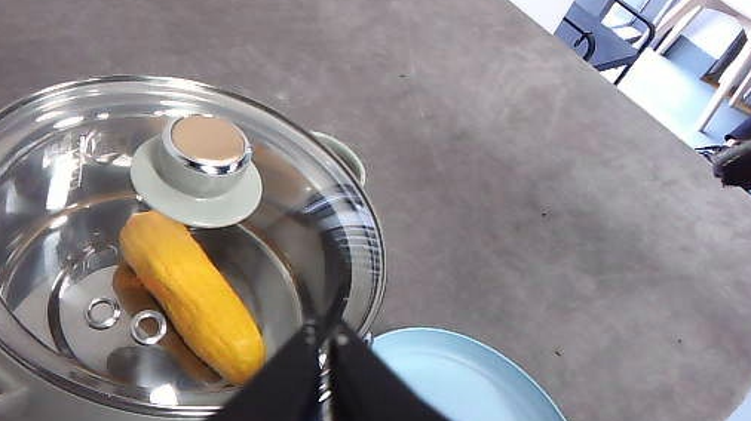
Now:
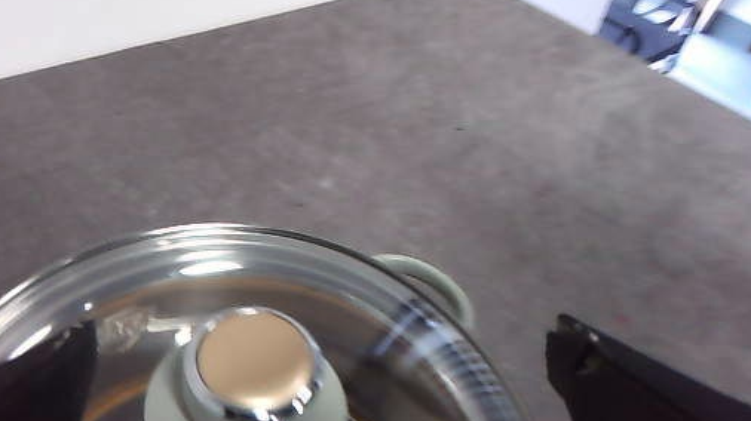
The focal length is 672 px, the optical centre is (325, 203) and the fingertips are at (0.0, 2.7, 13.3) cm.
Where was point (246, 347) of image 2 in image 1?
[204, 137]
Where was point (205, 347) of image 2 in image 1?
[178, 127]
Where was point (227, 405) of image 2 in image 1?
[188, 159]
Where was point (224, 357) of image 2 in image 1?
[190, 138]
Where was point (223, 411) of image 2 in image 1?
[185, 162]
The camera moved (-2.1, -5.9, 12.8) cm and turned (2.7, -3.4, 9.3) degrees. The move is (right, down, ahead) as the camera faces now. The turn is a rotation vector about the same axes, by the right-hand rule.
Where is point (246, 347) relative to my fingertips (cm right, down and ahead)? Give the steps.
Same point in image 1: (204, 137)
Lens distortion: small
Corrected for the turn = (204, 137) rotated by (-2.7, 3.4, -9.3) degrees = (239, 186)
Shift in y = 186 - 347 = -161 px
Pixels from centre = 186 - 203 = -17 px
Depth = (focal length * move down - pixels from centre * move ahead) / shift = (672 * (-5.9) - (-17) * 12.8) / (-161) = (-3964.8 - (-217.6)) / (-161) = -3747.2 / (-161) = 23.3 cm
Right of the camera = (x - centre x) * depth / focal length = (246 - 325) * 23.3 / 672 = -2.7 cm
Down from the camera = (y - centre y) * depth / focal length = (347 - 203) * 23.3 / 672 = 5.0 cm
From the fingertips = (right, down, depth) - fingertips = (-2.7, 5.0, 23.3) - (0.0, 2.7, 13.3) = (-2.7, 2.3, 10.0) cm
Between the fingers? no
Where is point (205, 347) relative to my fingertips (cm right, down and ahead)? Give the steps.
Same point in image 1: (178, 127)
Lens distortion: small
Corrected for the turn = (178, 127) rotated by (-2.7, 3.4, -9.3) degrees = (212, 181)
Shift in y = 181 - 347 = -166 px
Pixels from centre = 181 - 203 = -22 px
Depth = (focal length * move down - pixels from centre * move ahead) / shift = (672 * (-5.9) - (-22) * 12.8) / (-166) = (-3964.8 - (-281.6)) / (-166) = -3683.2 / (-166) = 22.2 cm
Right of the camera = (x - centre x) * depth / focal length = (205 - 325) * 22.2 / 672 = -4.0 cm
Down from the camera = (y - centre y) * depth / focal length = (347 - 203) * 22.2 / 672 = 4.8 cm
From the fingertips = (right, down, depth) - fingertips = (-4.0, 4.8, 22.2) - (0.0, 2.7, 13.3) = (-4.0, 2.1, 8.9) cm
Between the fingers? no
